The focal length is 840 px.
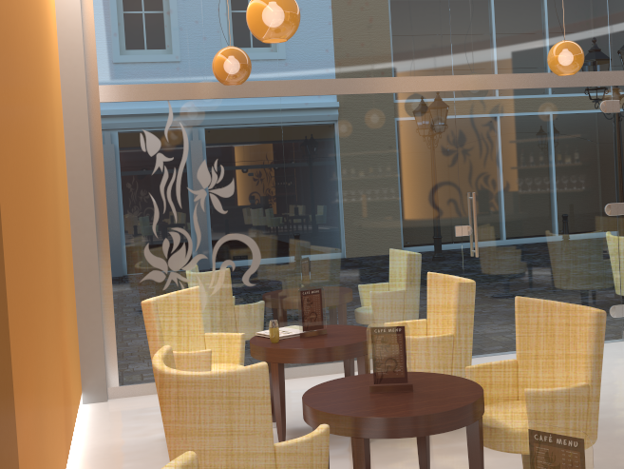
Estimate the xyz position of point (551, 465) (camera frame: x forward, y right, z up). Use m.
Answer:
(2.26, 0.64, -0.62)

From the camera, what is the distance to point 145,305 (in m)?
5.56

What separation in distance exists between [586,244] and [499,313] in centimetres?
111

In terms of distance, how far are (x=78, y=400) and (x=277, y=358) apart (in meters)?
2.02

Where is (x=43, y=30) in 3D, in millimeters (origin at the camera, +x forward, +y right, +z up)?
(5499, -1753, 1327)

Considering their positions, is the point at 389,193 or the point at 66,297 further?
the point at 389,193

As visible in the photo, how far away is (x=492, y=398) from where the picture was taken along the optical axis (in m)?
4.58

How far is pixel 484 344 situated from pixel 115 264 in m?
3.47

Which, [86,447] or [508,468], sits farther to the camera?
[86,447]

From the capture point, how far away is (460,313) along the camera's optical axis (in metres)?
5.52

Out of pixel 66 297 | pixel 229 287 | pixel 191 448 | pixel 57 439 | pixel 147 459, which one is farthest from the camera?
pixel 229 287

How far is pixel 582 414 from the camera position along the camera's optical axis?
4.02 m

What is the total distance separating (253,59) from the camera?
734 centimetres

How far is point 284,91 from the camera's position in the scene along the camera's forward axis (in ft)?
24.3

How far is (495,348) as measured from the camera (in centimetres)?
795

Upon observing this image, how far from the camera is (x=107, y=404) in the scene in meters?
7.01

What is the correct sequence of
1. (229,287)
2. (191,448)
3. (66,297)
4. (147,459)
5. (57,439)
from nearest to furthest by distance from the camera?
(191,448)
(57,439)
(147,459)
(66,297)
(229,287)

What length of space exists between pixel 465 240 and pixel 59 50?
3949mm

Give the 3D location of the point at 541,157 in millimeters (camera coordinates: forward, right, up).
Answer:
(7984, 2193, 734)

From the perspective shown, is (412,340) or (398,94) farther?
(398,94)

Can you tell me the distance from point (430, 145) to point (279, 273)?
71.9 inches

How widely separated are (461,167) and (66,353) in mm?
3949

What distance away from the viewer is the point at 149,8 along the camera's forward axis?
713cm
